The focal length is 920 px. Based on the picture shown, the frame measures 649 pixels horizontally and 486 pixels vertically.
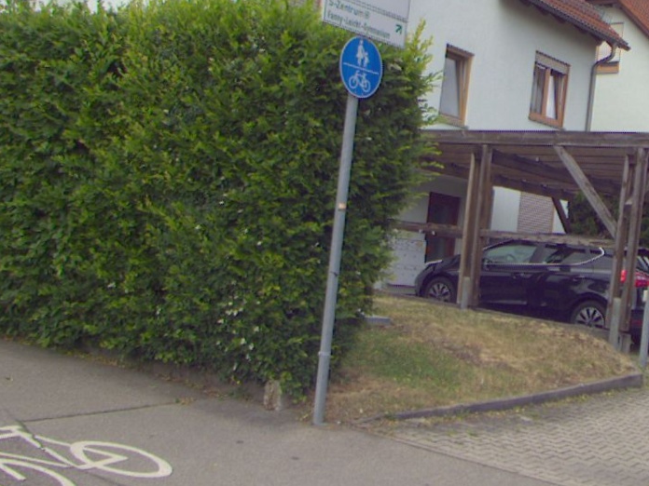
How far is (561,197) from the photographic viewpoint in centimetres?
1743

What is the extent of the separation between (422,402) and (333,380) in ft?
2.45

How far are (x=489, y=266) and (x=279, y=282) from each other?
266 inches

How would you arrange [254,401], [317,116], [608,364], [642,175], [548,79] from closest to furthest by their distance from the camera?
[317,116] < [254,401] < [608,364] < [642,175] < [548,79]

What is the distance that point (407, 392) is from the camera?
759cm

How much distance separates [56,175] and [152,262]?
4.71ft

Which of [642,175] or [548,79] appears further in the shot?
[548,79]

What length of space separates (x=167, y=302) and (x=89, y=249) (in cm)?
90

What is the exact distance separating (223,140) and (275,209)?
0.72 metres

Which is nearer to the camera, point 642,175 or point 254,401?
point 254,401

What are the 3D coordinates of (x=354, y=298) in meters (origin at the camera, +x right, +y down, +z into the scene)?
(0.26, 0.43, 7.50)

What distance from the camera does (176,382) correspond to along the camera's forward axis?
7.96m

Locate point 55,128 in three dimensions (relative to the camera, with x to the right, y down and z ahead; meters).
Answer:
(-2.24, -0.94, 8.40)

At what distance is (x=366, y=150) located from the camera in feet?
23.6

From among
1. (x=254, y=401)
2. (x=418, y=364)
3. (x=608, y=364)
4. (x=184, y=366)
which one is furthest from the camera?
(x=608, y=364)

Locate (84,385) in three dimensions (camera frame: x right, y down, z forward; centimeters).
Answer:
(-182, 108, 757)

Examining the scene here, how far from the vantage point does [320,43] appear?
22.7 ft

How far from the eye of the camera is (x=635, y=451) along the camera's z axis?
6794 mm

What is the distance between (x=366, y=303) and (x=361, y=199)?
838mm

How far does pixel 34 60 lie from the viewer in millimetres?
8648

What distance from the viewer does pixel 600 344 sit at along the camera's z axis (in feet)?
34.5

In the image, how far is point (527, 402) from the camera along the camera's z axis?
8133 millimetres

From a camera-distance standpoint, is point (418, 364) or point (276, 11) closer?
point (276, 11)
